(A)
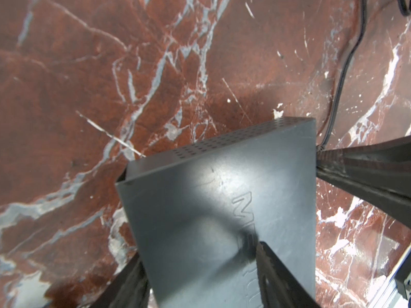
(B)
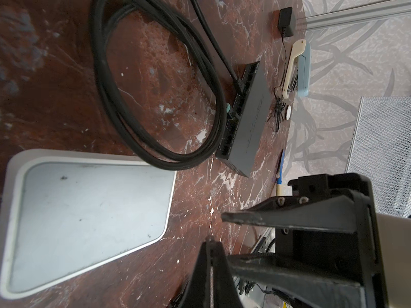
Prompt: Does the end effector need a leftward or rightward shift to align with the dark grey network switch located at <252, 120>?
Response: right

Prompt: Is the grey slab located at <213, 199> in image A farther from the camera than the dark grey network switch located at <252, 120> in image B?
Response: no

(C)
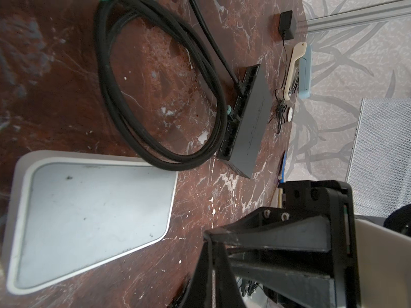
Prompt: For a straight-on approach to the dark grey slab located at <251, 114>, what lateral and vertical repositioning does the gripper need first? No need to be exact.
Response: right 6cm, up 1cm

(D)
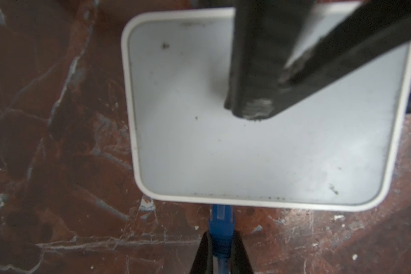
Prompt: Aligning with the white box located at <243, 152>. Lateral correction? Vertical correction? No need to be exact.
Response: right 1cm, up 5cm

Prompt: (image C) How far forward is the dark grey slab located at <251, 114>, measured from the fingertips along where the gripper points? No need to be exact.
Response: 22cm

